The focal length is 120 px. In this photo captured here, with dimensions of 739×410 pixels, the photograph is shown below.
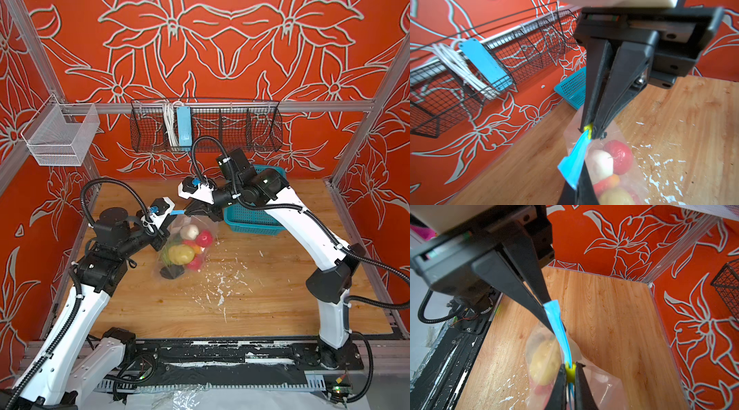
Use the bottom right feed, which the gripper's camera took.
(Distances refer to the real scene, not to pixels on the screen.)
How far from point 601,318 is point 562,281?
0.815ft

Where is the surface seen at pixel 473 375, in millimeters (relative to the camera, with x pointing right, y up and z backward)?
(-287, -201, -342)

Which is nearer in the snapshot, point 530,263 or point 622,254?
point 530,263

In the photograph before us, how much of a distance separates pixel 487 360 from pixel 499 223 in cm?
41.7

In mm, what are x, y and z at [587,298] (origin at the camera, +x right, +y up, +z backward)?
(79, 23, -542)

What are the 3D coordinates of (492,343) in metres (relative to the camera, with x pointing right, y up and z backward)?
(-0.264, -0.128, -0.391)

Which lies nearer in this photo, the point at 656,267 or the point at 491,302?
the point at 491,302

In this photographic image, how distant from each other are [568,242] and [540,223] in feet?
1.597

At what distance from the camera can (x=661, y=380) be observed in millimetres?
417

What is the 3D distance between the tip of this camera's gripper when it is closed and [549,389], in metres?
0.119

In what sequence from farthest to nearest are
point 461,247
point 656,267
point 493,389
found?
point 656,267, point 493,389, point 461,247

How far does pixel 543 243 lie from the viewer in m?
0.124

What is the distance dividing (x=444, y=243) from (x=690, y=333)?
671 mm

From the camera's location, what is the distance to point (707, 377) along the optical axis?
378 millimetres

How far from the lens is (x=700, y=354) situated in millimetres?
402

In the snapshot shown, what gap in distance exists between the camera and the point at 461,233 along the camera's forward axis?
81mm

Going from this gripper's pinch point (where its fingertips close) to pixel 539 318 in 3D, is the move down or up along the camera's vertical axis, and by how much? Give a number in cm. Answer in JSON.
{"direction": "up", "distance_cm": 4.0}

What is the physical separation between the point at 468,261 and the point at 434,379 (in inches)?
18.18

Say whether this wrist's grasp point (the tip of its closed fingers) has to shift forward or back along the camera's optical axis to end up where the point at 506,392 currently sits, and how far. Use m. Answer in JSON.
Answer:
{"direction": "forward", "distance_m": 0.241}

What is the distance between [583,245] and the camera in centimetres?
55.3

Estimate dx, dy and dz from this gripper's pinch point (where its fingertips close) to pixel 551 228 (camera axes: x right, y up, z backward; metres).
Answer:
(-0.018, 0.121, -0.020)

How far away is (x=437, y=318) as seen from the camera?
394 mm

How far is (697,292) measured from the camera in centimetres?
43.7

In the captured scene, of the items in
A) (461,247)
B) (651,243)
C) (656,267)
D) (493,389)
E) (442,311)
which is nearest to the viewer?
(461,247)

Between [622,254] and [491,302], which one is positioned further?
[622,254]

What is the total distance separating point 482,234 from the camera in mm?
81

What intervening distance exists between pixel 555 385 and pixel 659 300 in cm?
71.2
